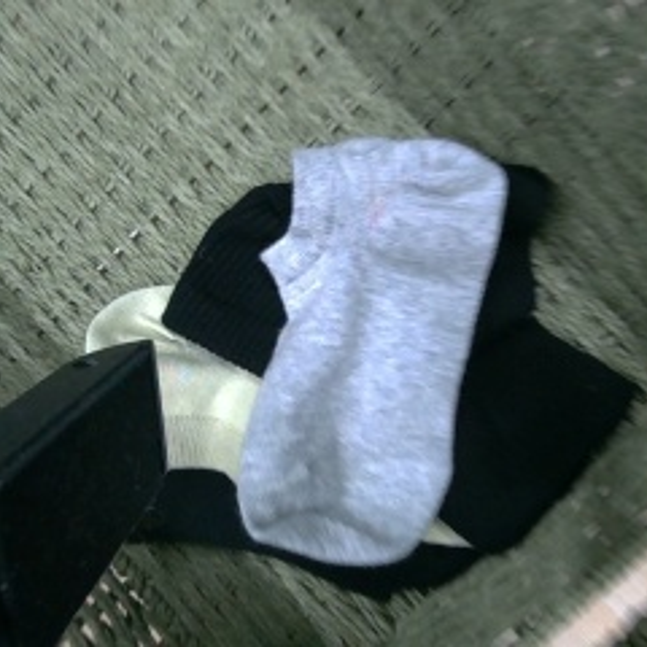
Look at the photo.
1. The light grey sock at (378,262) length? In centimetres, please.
around 12.8 cm
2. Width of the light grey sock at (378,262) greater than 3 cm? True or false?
true
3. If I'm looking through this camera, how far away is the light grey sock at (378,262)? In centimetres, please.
around 18.9 cm
